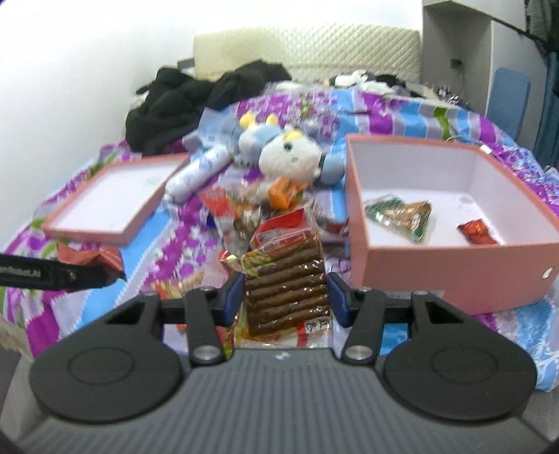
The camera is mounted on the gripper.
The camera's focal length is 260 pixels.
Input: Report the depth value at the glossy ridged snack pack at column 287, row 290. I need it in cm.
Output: Maybe 13.7cm.
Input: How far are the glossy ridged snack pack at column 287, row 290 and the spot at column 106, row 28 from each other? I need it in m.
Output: That's roughly 2.097m.
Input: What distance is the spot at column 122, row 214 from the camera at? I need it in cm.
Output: Close to 50.0cm.
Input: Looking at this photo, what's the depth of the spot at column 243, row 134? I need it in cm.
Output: Close to 59.5cm.
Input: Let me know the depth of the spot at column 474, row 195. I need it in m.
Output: It's about 0.462m away.
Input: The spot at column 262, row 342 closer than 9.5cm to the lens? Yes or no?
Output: No.
